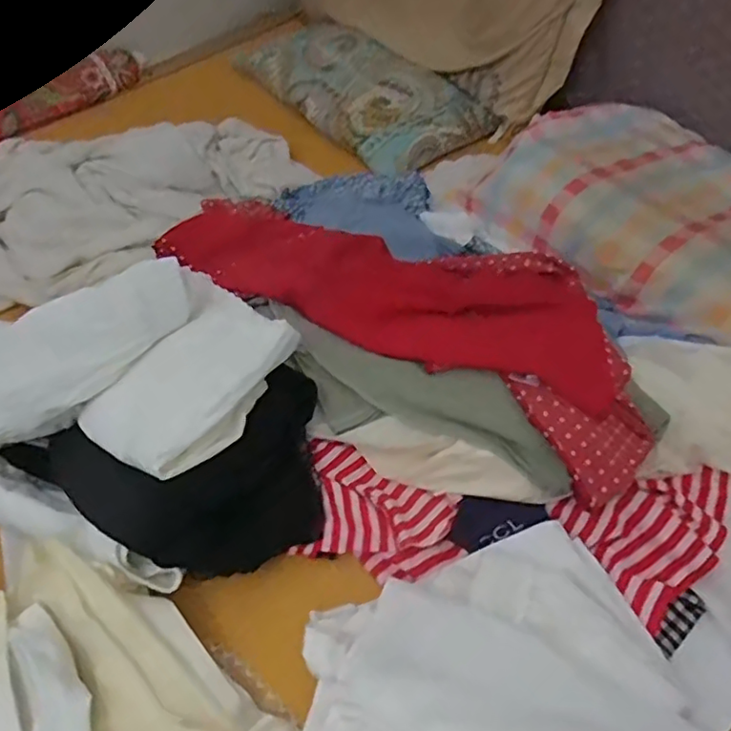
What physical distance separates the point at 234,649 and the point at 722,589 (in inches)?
17.60

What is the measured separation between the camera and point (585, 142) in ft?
2.734

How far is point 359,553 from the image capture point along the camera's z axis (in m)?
0.602

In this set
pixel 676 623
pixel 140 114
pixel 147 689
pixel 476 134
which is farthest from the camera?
pixel 140 114

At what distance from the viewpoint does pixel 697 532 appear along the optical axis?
1.816 ft

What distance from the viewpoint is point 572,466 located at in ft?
1.798

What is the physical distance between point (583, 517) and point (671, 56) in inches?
26.91

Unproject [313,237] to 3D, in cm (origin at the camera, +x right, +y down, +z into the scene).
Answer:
(-6.1, -15.1, 71.6)

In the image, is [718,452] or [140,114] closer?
[718,452]

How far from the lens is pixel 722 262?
673mm

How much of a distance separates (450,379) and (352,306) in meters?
0.136

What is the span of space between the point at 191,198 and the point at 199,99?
358mm

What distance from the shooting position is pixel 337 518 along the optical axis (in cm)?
61.4

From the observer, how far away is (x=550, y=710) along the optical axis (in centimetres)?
47.4

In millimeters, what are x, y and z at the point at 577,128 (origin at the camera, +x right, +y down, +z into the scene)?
(293, -328, 843)

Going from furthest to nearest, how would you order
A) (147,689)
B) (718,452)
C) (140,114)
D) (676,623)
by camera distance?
(140,114)
(718,452)
(676,623)
(147,689)

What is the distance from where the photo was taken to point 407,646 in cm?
48.9

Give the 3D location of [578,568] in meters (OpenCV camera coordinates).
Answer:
(0.186, 0.176, 0.531)

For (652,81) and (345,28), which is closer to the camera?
(652,81)

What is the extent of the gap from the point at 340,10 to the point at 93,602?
42.43 inches

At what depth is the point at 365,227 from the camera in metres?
0.807

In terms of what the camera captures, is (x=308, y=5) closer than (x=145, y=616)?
No

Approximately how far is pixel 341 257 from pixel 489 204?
28.7cm
